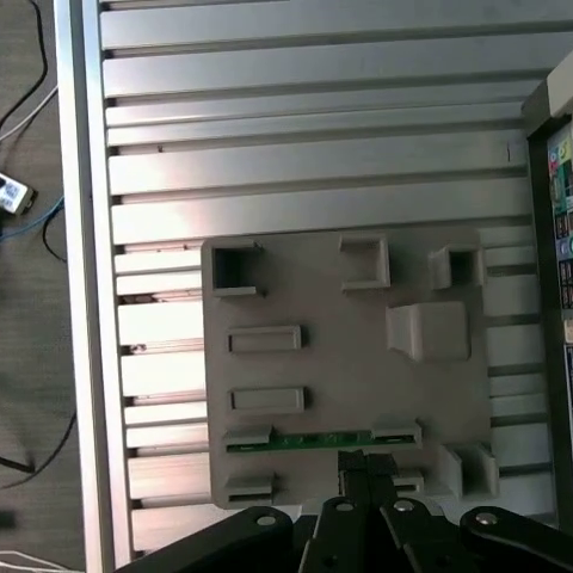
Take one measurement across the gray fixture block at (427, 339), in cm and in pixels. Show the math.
True size ≈ 2.8 cm
Edges: (426, 303), (429, 361)
Size in the image = √((429 - 426)² + (361 - 303)²) = 58 px
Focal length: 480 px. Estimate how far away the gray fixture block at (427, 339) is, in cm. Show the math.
Distance from the camera = focal length × true size / size in the image = 480 × 2.8 / 58 = 23.2 cm
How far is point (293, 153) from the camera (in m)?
0.377
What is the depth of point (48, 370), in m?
1.167
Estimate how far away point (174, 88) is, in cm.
37.6
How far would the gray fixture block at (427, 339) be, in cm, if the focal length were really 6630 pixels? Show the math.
Distance from the camera = focal length × true size / size in the image = 6630 × 2.8 / 58 = 320.1 cm
